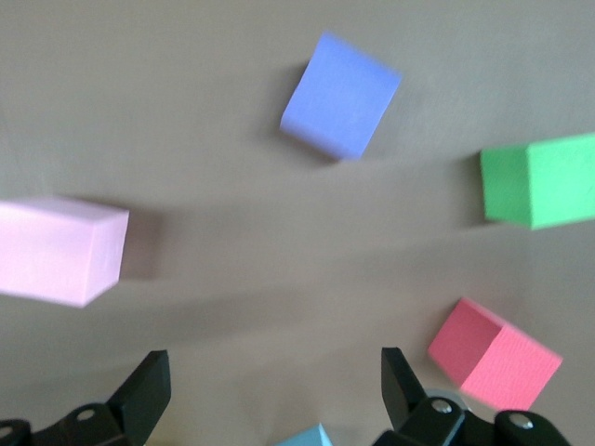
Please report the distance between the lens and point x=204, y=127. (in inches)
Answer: Its depth is about 11.4 inches.
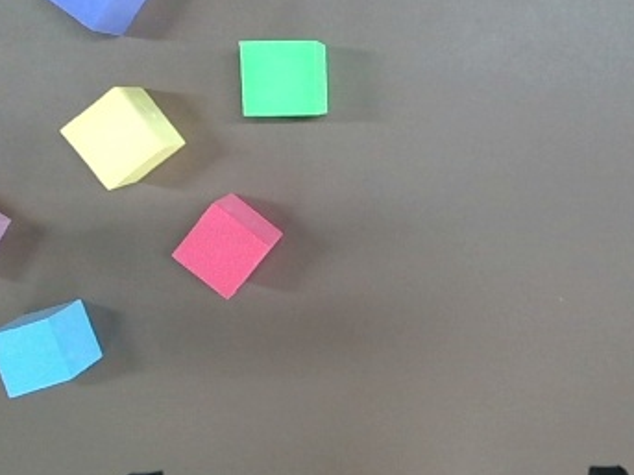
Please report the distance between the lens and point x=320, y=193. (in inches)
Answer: Its depth is about 25.8 inches.
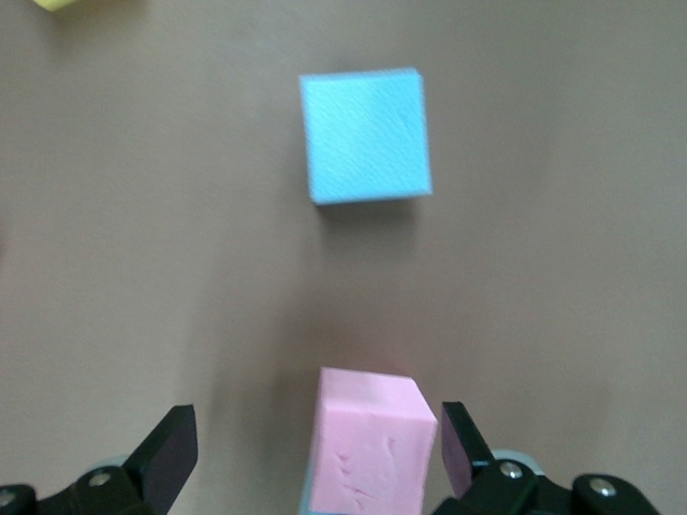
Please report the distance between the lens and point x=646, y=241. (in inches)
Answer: Its depth is about 11.1 inches.
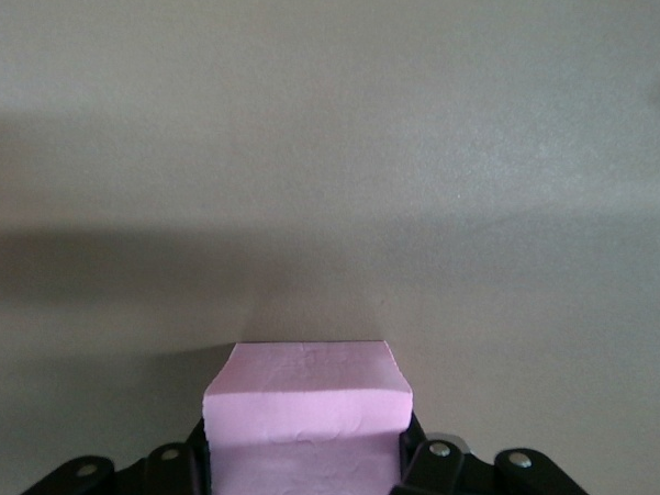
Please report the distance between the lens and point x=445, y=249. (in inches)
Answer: Its depth is about 6.9 inches.
